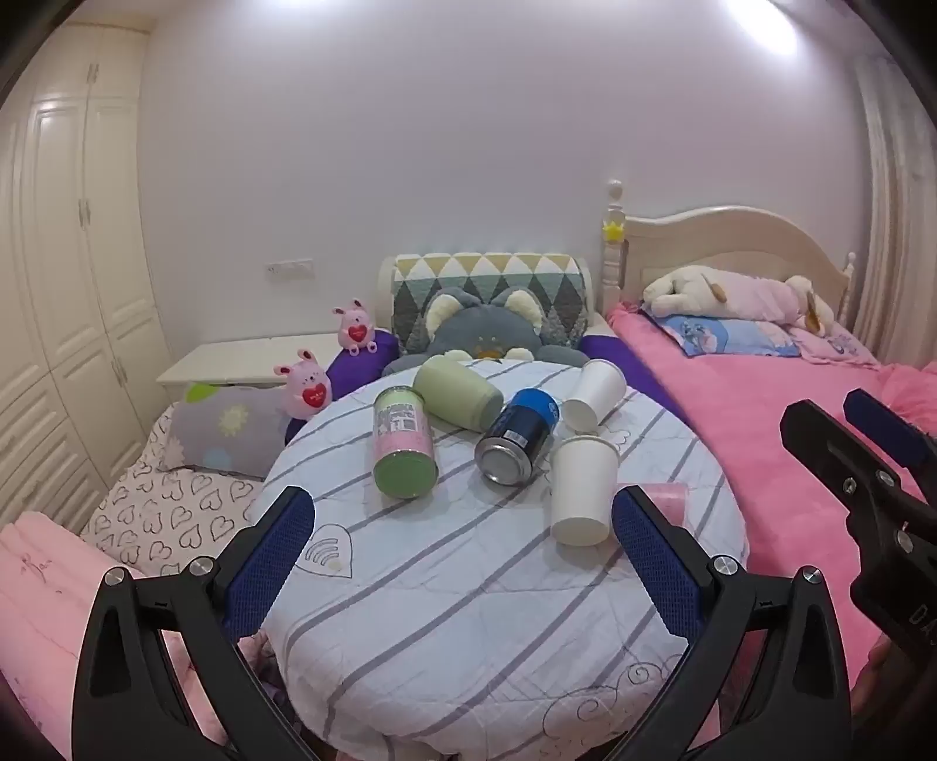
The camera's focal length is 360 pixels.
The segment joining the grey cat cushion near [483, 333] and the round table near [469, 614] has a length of 898 millimetres.
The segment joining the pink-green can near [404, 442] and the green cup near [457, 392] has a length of 126 millimetres.
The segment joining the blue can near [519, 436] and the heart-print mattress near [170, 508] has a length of 1128 millimetres.
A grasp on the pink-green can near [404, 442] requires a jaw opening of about 62 millimetres.
